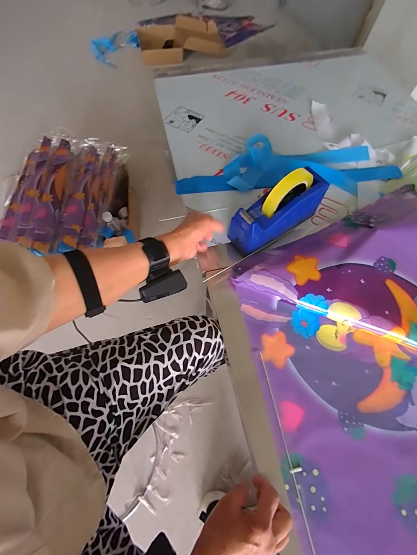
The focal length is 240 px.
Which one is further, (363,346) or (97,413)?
(363,346)

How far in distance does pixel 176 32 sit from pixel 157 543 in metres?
2.358

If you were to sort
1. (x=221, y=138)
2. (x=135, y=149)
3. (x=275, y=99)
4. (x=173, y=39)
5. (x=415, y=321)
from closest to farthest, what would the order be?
(x=415, y=321), (x=221, y=138), (x=275, y=99), (x=135, y=149), (x=173, y=39)

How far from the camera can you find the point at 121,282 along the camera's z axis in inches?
13.12

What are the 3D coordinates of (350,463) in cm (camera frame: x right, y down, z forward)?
(21.3, 27.9, 36.7)

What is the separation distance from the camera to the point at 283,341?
44.6 cm

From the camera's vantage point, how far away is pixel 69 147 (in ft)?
2.953

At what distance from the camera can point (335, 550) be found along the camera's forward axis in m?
0.332

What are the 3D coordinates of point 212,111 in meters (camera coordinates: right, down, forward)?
(0.011, -0.493, 0.728)

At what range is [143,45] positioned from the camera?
172.0 cm

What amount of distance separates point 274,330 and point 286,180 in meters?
0.272

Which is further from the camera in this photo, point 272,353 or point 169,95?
point 169,95

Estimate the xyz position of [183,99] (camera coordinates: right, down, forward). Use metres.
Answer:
(-0.078, -0.561, 0.768)

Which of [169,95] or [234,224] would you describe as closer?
[234,224]

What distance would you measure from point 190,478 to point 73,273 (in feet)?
2.385

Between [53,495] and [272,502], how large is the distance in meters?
0.262

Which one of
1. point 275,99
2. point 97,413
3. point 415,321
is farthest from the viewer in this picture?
point 275,99

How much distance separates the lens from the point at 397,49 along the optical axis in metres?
1.142

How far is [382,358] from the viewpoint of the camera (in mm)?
435

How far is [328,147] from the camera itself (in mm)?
649

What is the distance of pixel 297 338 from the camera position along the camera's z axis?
449mm

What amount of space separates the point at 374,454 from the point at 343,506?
0.086 meters

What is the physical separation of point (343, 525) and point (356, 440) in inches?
4.28
